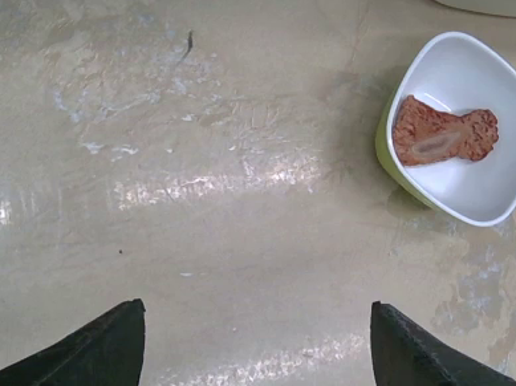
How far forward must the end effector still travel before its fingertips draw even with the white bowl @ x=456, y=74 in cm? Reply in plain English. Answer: 20.6 cm along the approach axis.
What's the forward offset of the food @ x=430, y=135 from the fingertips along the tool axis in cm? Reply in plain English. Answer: Approx. 17.6 cm.
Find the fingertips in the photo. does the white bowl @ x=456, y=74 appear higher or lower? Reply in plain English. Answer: The white bowl @ x=456, y=74 is higher in the photo.
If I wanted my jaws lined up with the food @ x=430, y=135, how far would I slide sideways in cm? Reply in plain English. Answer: I'd say 10.1 cm to the right.
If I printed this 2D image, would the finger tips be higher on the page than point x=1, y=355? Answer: Yes.
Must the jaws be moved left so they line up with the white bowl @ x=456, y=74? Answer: No
